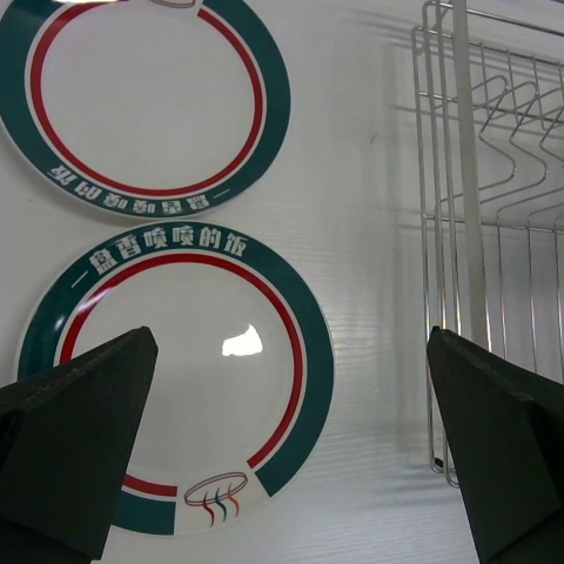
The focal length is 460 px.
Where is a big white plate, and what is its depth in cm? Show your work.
Location: (239, 400)
Opposite edges: (104, 243), (271, 496)
Span in the image = √((271 - 104)² + (496 - 243)²) = 303 px
Real span ≈ 19.7 cm
Depth = focal length · real span / span in the image = 460 · 19.7 / 303 = 29.9 cm
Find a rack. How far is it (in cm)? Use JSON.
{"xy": [549, 228], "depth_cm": 42.6}
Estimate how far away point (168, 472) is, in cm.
29.5
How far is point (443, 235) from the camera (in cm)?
39.1
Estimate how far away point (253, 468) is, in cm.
30.7
